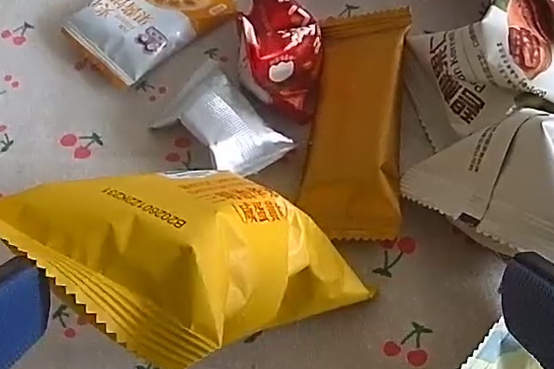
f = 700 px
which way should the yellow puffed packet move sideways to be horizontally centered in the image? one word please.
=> right
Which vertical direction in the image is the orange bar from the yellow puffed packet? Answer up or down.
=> up
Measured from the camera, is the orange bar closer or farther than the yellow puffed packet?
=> farther
